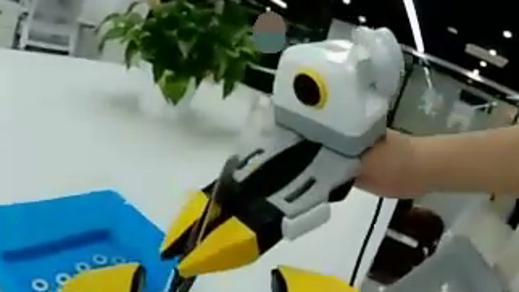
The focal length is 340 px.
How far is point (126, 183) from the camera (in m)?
0.49
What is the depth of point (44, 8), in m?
2.50
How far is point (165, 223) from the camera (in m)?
0.42
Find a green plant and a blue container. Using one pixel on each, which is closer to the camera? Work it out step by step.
Green plant: at (195, 44), depth ~ 75.0 cm
Blue container: at (37, 242), depth ~ 28.8 cm
Compare the depths: 28.8 < 75.0
Answer: blue container
